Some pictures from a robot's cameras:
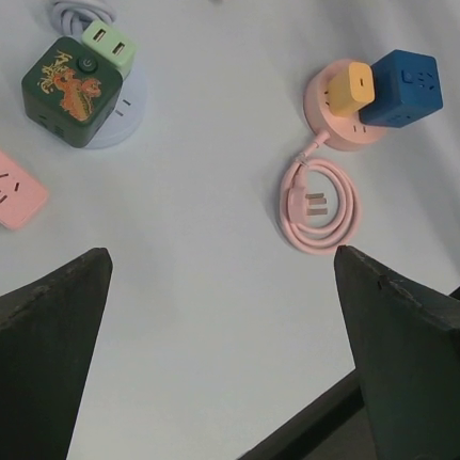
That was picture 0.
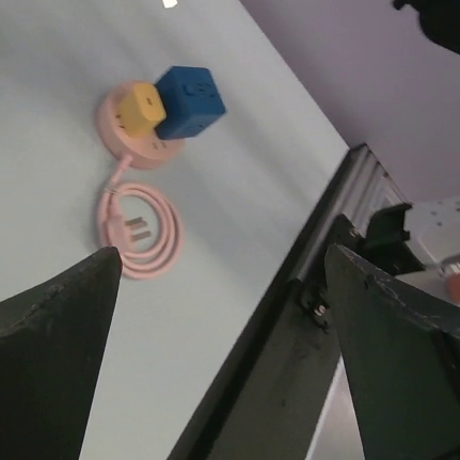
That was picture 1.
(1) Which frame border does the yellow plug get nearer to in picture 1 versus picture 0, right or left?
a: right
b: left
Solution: b: left
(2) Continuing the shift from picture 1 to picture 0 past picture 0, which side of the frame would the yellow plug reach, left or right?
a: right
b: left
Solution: a: right
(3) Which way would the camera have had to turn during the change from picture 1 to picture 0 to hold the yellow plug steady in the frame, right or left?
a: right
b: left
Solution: a: right
